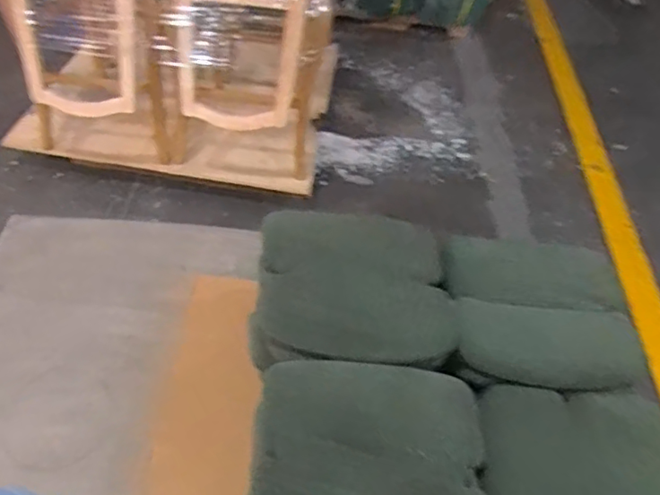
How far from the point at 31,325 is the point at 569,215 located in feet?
6.679

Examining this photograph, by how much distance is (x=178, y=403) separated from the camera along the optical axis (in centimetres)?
148.6

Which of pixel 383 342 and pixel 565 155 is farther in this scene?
pixel 565 155

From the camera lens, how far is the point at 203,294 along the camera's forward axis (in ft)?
5.792

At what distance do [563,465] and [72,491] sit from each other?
115.1cm

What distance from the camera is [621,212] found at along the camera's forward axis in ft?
7.879

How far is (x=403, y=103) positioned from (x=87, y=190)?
1.561 metres

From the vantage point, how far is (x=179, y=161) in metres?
2.220

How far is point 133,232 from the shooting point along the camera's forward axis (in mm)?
1980

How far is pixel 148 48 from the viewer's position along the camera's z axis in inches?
67.23

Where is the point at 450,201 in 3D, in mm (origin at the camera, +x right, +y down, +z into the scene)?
(473, -179, 2345)

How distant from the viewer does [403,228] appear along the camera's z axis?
129.1 centimetres

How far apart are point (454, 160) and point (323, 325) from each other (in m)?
1.457

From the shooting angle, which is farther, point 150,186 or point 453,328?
point 150,186

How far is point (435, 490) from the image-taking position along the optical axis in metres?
1.027

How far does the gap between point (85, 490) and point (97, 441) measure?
5.45 inches

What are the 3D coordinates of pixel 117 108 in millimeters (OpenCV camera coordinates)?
(-707, -463, 1775)

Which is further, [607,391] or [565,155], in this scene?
[565,155]

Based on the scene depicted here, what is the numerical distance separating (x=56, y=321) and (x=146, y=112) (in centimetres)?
97.9

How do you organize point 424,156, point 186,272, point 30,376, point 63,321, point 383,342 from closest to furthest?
point 383,342, point 30,376, point 63,321, point 186,272, point 424,156

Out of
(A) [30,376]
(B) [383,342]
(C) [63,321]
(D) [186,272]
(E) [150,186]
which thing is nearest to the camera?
(B) [383,342]

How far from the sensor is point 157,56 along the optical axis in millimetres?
1766

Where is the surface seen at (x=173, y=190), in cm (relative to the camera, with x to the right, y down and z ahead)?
(-63.0, -22.7, 214.9)
